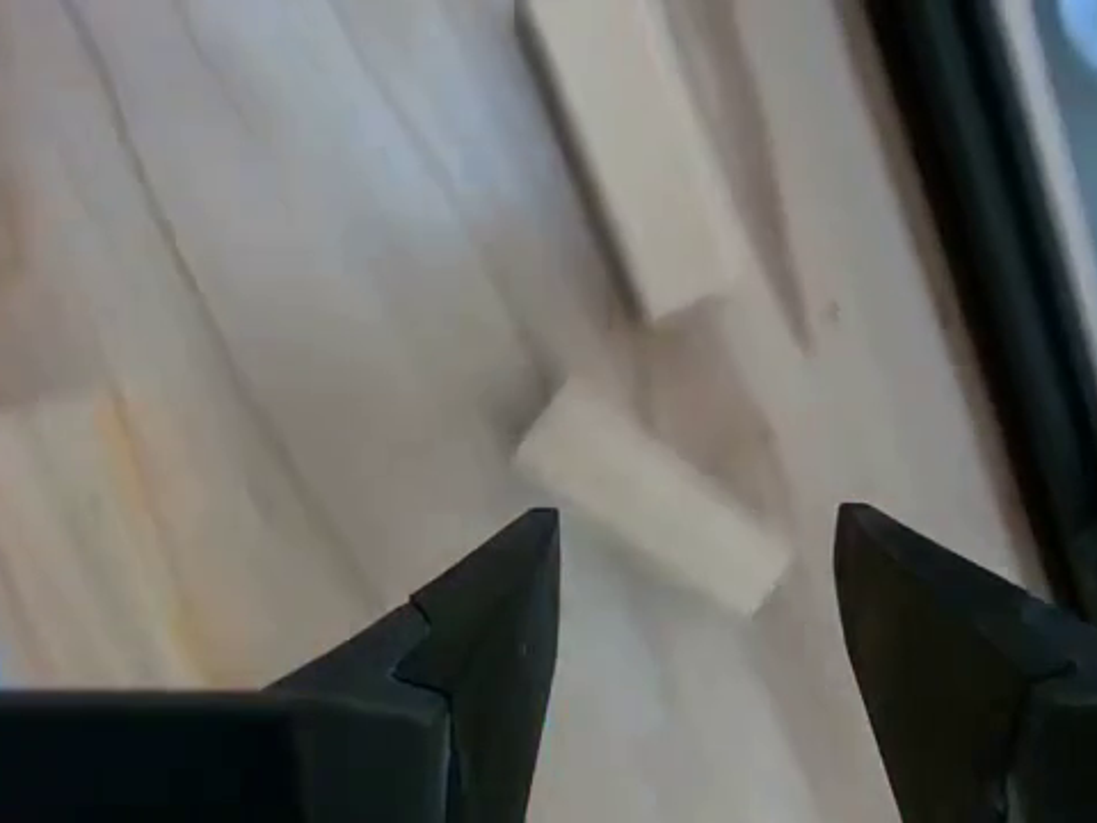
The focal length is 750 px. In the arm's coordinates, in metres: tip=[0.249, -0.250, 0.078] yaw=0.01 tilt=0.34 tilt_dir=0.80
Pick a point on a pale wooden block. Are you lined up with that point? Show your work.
Pale wooden block: pixel (593, 458)
Spot straight below the gripper: (593, 462)
Error right in the picture ≈ 0.000 m
Error up in the picture ≈ 0.001 m
Picture right, in the arm's axes = (cos(yaw), sin(yaw)) = (cos(0.01), sin(0.01)) = (1.000, 0.010)
Picture up, in the arm's axes = (-sin(yaw), cos(yaw)) = (-0.010, 1.000)
Move = error right · picture right + error up · picture up = 0.000 · (1.000, 0.010) + 0.001 · (-0.010, 1.000) = (0.000, 0.001) m
Target = tip + move = (0.249, -0.250) + (0.000, 0.001) = (0.249, -0.249) m
Distance to move = √(0.000² + 0.001²) = 0.001 m
Lined up (within 0.02 m)? 0.001 < 0.02, so yes
